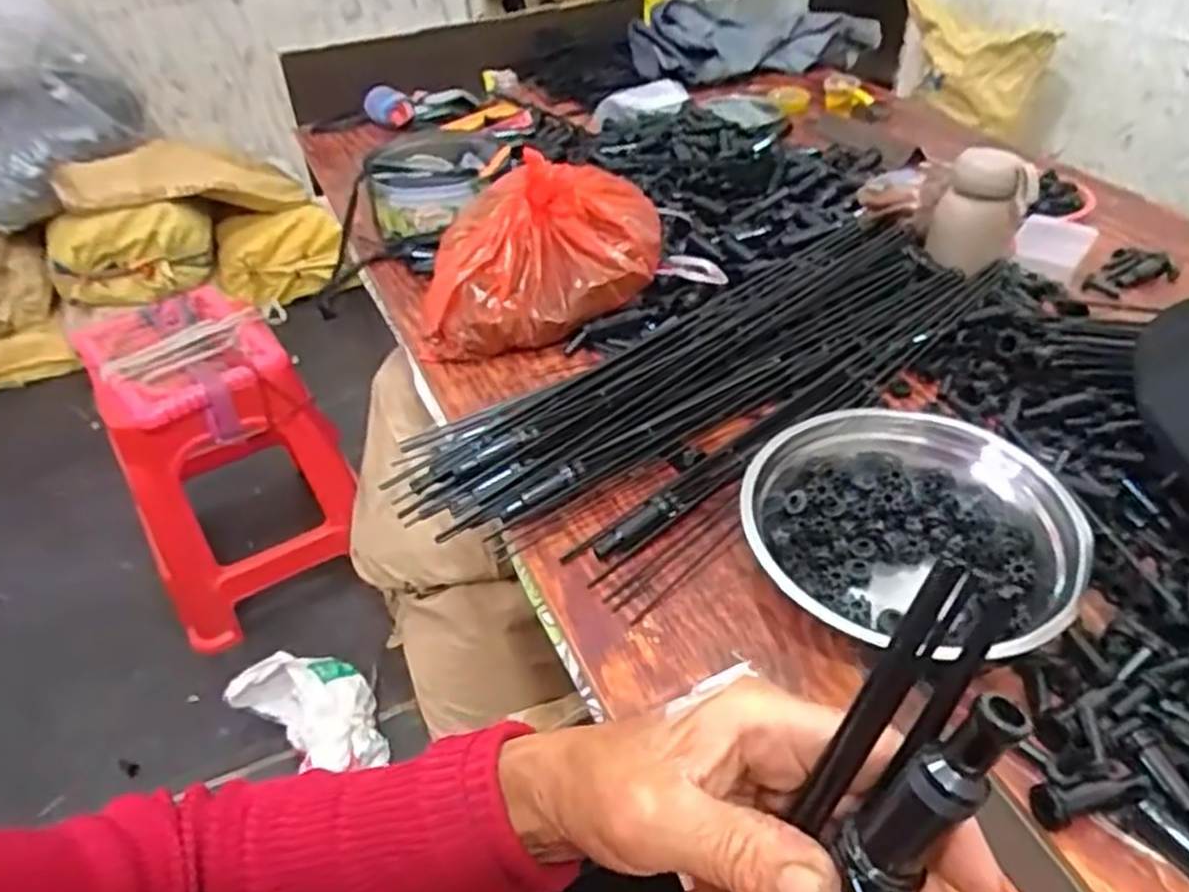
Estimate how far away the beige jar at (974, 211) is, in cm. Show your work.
Opposite edges: (1003, 150), (956, 270)
Real span ≈ 12.7 cm
Span in pixels = √((1003 − 956)² + (270 − 150)²) = 129 px
Focal length ≈ 800 px
Distance = focal length × real span / span in pixels = 800 × 12.7 / 129 = 78.8 cm
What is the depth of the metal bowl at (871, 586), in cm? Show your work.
Opposite edges: (740, 510), (1095, 554)
Real span ≈ 25.1 cm
Span in pixels = √((1095 − 740)² + (554 − 510)²) = 358 px
Distance = focal length × real span / span in pixels = 800 × 25.1 / 358 = 56.1 cm
